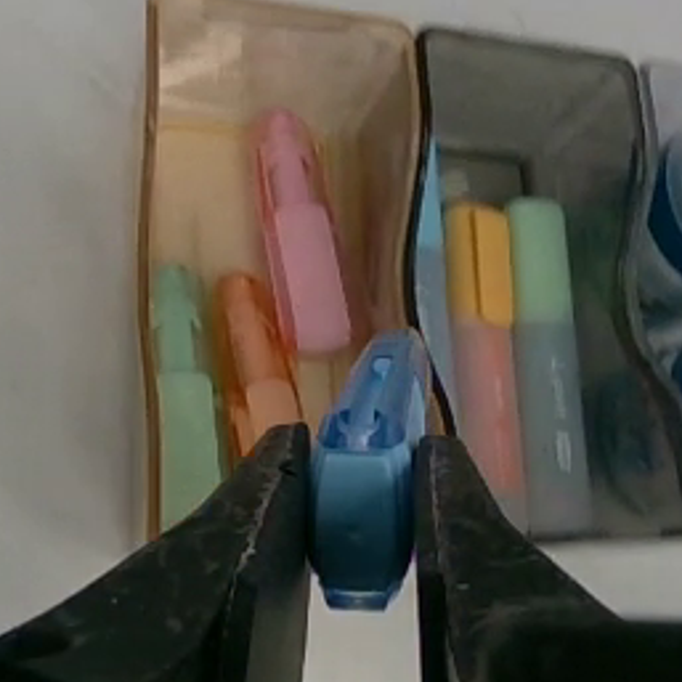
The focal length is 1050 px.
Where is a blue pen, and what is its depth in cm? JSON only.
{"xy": [375, 428], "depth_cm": 13.9}
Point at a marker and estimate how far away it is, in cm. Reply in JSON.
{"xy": [545, 341], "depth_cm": 35.9}
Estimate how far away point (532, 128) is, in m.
0.387
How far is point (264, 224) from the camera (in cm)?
34.3
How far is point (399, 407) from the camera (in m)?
0.148
